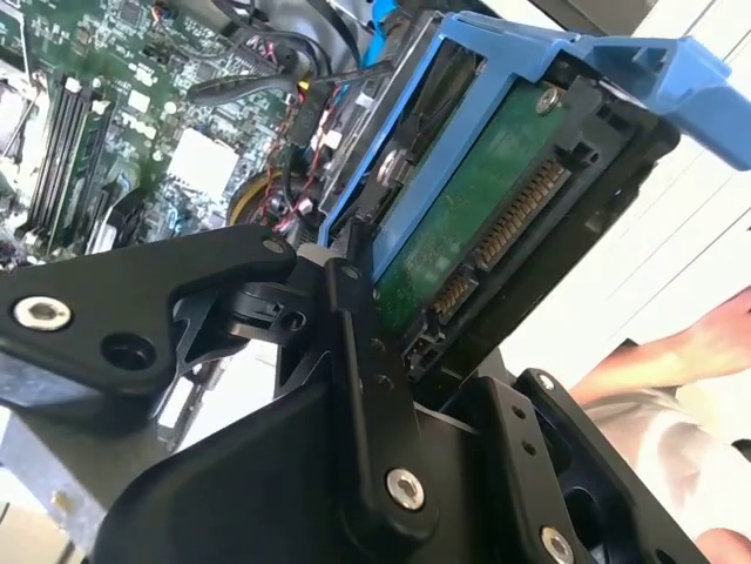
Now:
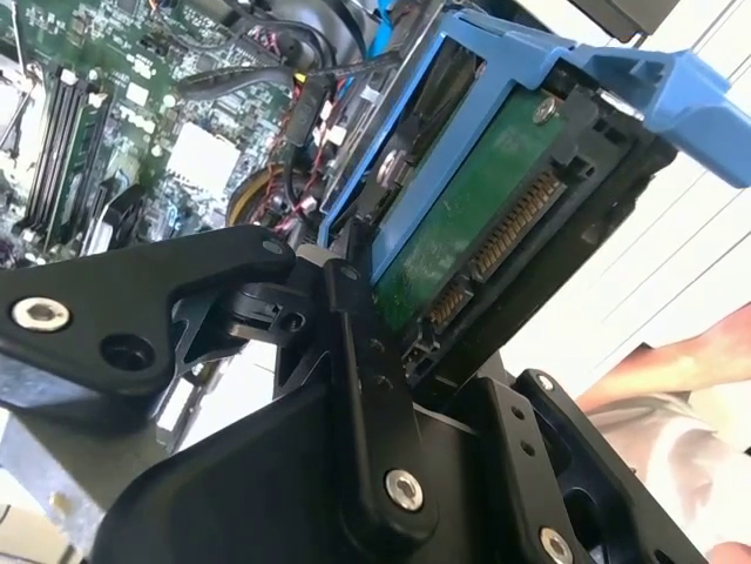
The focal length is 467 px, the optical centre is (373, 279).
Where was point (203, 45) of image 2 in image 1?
[203, 54]
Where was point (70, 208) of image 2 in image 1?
[73, 212]
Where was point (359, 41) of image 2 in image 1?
[354, 50]
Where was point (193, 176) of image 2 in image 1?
[192, 180]
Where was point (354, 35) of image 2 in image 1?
[349, 45]
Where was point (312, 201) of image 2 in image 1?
[308, 203]
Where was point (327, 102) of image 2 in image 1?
[325, 108]
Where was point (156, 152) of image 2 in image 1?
[157, 156]
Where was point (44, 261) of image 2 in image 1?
[44, 262]
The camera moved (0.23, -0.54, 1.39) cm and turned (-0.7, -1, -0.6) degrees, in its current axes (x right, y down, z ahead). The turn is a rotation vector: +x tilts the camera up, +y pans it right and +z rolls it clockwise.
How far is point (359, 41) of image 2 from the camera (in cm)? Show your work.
Match in image 1: (354, 50)
Lens distortion: small
Corrected for the turn = (354, 50) rotated by (0.7, 1, 0.6) degrees = (365, 43)
Parallax in x = 365 - 359 = 6 px, too small to triangulate
Depth by eye ≈ 24.6 cm
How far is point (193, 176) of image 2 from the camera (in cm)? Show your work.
Match in image 1: (192, 180)
Lens distortion: small
Corrected for the turn = (192, 180) rotated by (0.7, 1, 0.6) degrees = (202, 173)
Parallax in x = 202 - 193 = 9 px, too small to triangulate
Depth by eye ≈ 36.3 cm
